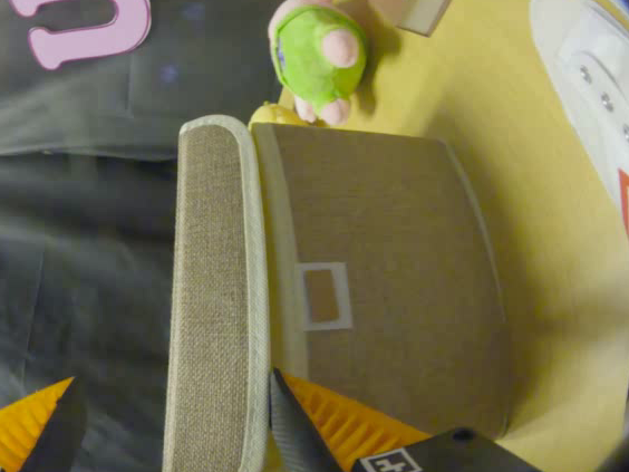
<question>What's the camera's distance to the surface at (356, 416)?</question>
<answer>0.114 m</answer>
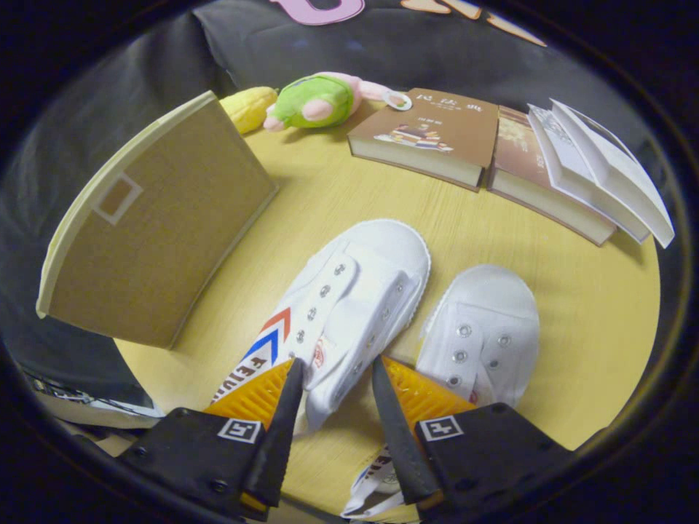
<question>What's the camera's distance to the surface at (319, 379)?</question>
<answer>0.121 m</answer>
